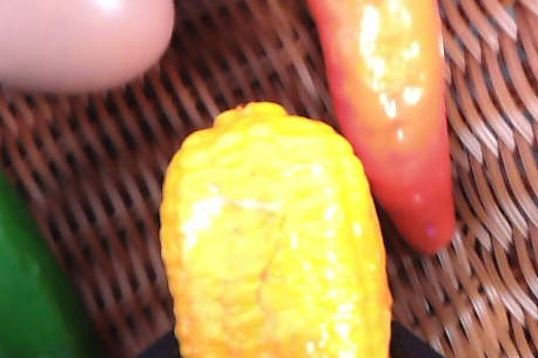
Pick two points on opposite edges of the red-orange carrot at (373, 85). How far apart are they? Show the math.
Real size ≈ 2.7 cm
Edges: (333, 97), (445, 66)
Size in pixels = sqrt((445 - 333)^2 + (97 - 66)^2) = 116 px
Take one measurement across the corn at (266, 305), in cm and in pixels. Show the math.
Real size ≈ 3.9 cm
Edges: (175, 319), (389, 288)
Size in pixels = sqrt((389 - 175)^2 + (319 - 288)^2) = 216 px
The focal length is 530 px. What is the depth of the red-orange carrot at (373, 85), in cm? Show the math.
Distance = focal length * real size / size in pixels = 530 * 2.7 / 116 = 12.3 cm
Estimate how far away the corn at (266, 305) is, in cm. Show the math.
Distance = focal length * real size / size in pixels = 530 * 3.9 / 216 = 9.6 cm
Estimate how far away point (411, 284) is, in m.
0.15
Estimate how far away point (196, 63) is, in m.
0.15
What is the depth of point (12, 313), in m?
0.12
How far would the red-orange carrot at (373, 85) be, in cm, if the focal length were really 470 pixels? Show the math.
Distance = focal length * real size / size in pixels = 470 * 2.7 / 116 = 10.9 cm
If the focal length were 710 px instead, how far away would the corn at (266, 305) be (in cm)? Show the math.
Distance = focal length * real size / size in pixels = 710 * 3.9 / 216 = 12.8 cm
